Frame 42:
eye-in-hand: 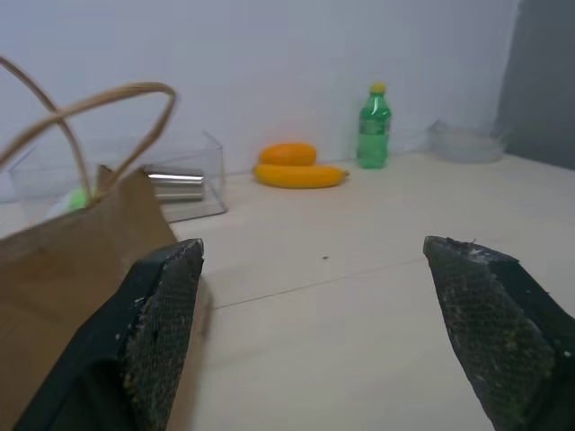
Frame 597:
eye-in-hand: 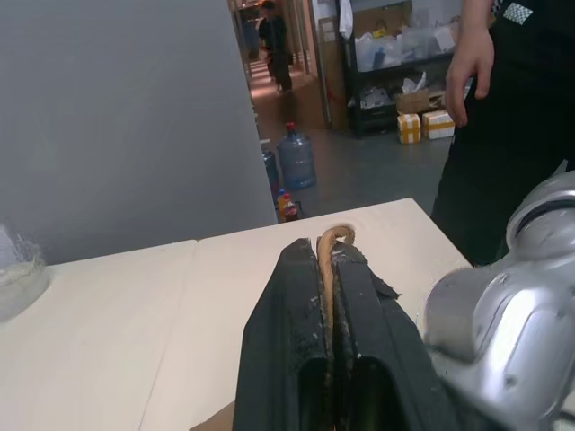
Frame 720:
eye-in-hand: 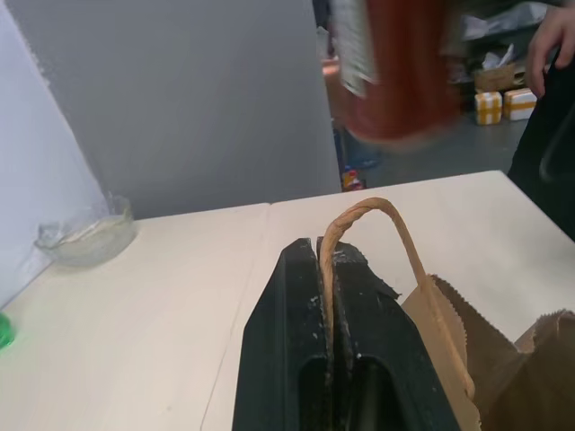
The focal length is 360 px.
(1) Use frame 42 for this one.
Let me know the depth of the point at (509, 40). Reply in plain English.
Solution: That's 80.9 cm.
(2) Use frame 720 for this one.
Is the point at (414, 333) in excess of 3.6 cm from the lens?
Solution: yes
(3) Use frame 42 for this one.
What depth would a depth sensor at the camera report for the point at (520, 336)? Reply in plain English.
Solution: The camera is 6.3 cm from the point at (520, 336).
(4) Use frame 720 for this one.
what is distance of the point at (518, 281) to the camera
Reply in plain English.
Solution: About 36.7 cm.
